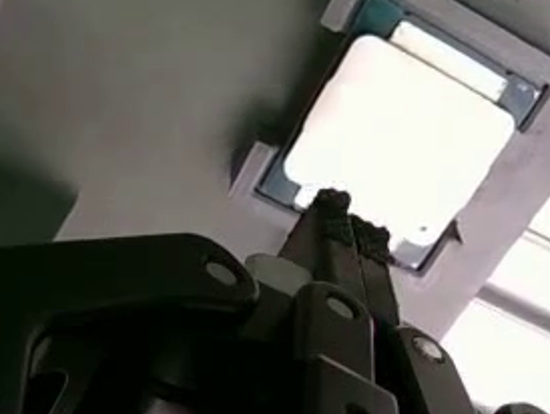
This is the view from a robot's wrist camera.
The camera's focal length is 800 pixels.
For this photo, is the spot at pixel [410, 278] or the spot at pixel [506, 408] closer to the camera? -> spot at pixel [506, 408]
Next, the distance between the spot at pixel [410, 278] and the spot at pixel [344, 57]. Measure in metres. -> 0.059
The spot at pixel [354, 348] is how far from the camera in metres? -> 0.110
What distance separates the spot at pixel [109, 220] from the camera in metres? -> 0.214
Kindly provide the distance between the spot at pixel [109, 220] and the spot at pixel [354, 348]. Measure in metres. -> 0.119
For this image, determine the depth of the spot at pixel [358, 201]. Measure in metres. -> 0.193
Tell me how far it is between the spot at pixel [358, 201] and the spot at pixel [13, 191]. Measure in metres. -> 0.086
